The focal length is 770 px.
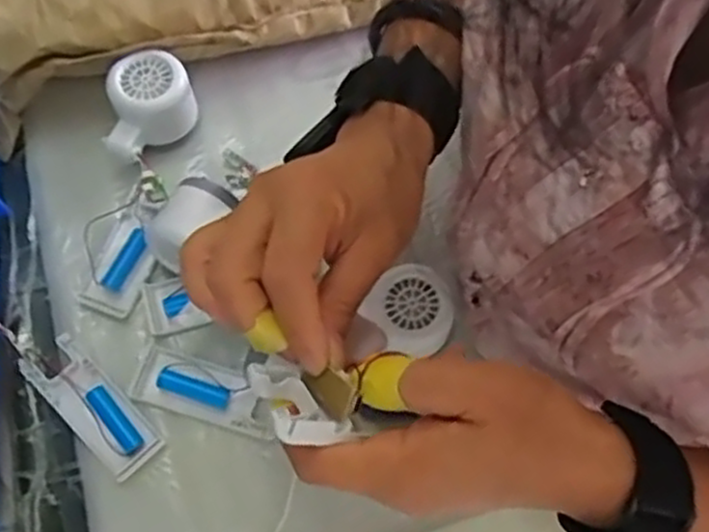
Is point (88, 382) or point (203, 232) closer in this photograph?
point (203, 232)

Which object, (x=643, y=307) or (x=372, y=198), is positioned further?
(x=372, y=198)

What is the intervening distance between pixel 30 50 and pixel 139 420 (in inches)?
10.69

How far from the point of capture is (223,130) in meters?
0.60

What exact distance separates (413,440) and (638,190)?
0.13 m

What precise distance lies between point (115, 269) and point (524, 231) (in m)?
0.33

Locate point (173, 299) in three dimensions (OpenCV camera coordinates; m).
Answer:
(-0.129, 0.024, 0.546)

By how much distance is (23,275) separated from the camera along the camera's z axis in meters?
0.57

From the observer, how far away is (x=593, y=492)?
0.979ft

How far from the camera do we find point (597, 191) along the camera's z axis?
304mm

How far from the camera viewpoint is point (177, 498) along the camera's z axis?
1.688ft

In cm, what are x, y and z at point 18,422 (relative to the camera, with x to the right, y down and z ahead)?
(-23.1, 10.7, 53.0)

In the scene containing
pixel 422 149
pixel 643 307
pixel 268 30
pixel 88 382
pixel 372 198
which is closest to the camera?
pixel 643 307

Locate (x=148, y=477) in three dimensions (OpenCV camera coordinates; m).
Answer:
(-0.138, 0.142, 0.516)

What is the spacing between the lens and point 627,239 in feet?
0.96

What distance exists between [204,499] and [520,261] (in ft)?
0.95

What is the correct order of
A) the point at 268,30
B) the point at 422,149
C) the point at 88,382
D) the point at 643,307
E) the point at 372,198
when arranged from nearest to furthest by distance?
the point at 643,307, the point at 372,198, the point at 422,149, the point at 88,382, the point at 268,30

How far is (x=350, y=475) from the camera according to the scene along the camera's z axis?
298 mm

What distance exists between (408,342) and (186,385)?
0.515 ft

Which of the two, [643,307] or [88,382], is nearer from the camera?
[643,307]

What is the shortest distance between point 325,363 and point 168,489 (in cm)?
26.1

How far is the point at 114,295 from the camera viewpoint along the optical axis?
0.56 m

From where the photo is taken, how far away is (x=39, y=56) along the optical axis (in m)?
0.55
